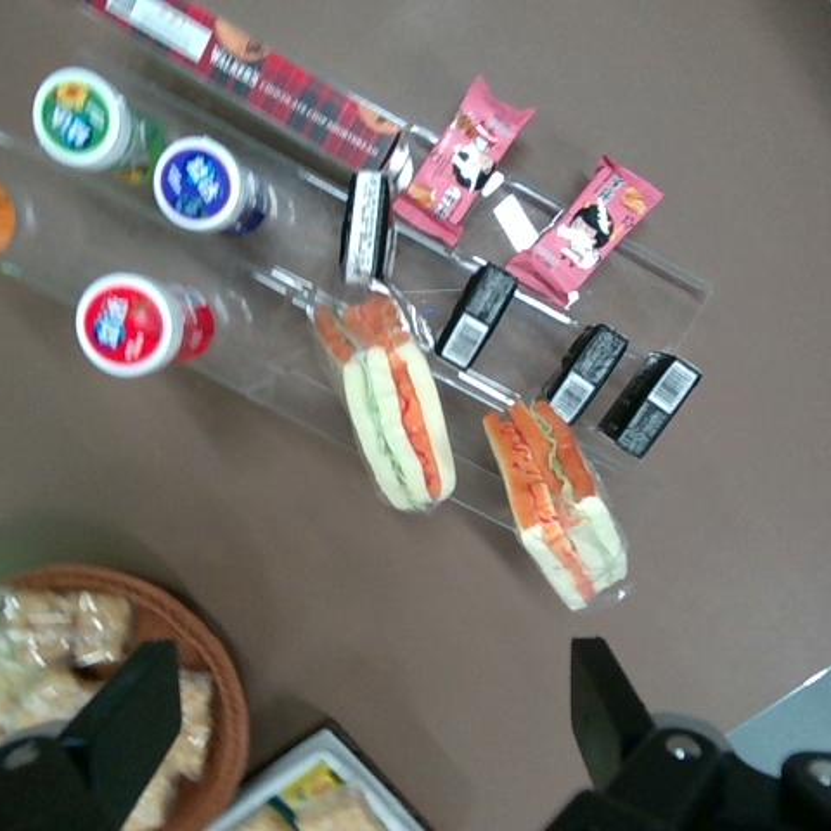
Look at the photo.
1. To close the horizontal gap between the sandwich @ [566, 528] and the gripper by moving only the sandwich, should it be shifted right or left?
Options: left | right
left
2. Where would you grab the sandwich, its right or left side, to pull it in toward the middle of the image?
Options: right | left
left
3. Suppose the gripper picks items starting from the bottom of the frame and working up. Which of the sandwich or the pink snack packet @ [468, 154] does it pick first?
Options: the sandwich | the pink snack packet
the sandwich
